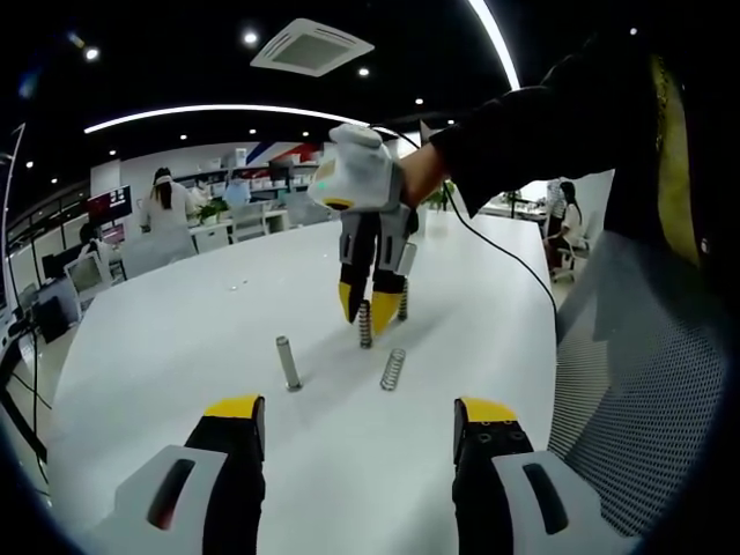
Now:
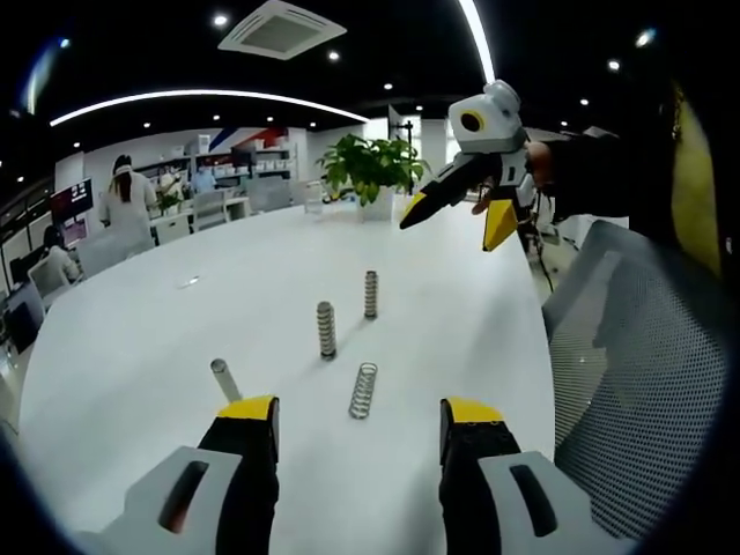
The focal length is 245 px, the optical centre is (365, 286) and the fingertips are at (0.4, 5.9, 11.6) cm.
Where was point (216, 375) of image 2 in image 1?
[279, 347]
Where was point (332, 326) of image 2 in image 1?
[370, 320]
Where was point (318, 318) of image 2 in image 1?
[360, 312]
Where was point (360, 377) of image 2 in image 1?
[388, 364]
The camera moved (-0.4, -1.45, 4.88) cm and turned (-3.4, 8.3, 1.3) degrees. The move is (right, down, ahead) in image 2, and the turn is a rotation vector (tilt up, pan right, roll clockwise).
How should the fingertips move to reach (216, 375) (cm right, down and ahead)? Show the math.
In image 1: (279, 347)
Lens distortion: too large to triangulate
Depth by eye ≈ 13.2 cm
Right of the camera ≈ -9.8 cm
Down from the camera ≈ 5.8 cm
From the fingertips = (right, down, depth) − fingertips = (-9.8, 5.8, 13.2) − (0.4, 5.9, 11.6) = (-10.2, -0.1, 1.6) cm
Would closing now pinch that exact spot? no
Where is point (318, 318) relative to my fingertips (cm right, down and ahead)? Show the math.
In image 1: (360, 312)
Lens distortion: small
With the camera's turn undone = (360, 312) rotated by (3.4, -8.3, -1.3) degrees = (325, 298)
Parallax in y = 298 − 318 = -20 px
Pixels from centre = 298 − 286 = 12 px
Depth = (focal length × move down − pixels from centre × move ahead) / parallax = (245 × (-1.45) − 12 × 4.88) / (-20) = (-355.25 − 58.56) / (-20) = -413.81 / (-20) = 20.7 cm
Right of the camera = (x − centre x) × depth / focal length = (318 − 365) × 20.7 / 245 = -4.0 cm
Down from the camera = (y − centre y) × depth / focal length = (318 − 286) × 20.7 / 245 = 2.7 cm
From the fingertips = (right, down, depth) − fingertips = (-4.0, 2.7, 20.7) − (0.4, 5.9, 11.6) = (-4.4, -3.2, 9.1) cm
Would closing now pinch that exact spot? no
